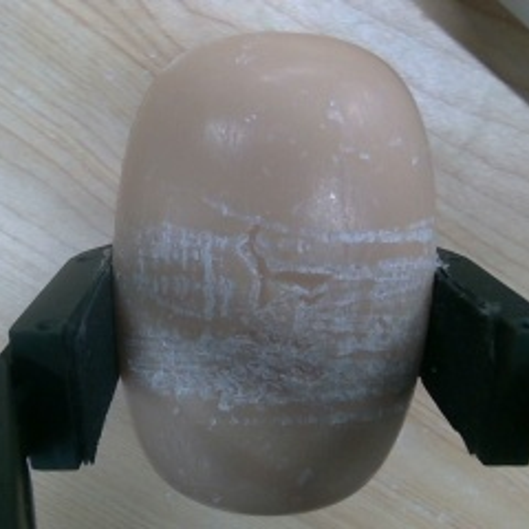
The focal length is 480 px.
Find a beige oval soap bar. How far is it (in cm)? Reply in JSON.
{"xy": [274, 250], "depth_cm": 6.6}
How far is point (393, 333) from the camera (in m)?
0.073
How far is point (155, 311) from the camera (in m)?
0.073
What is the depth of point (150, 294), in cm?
7.3
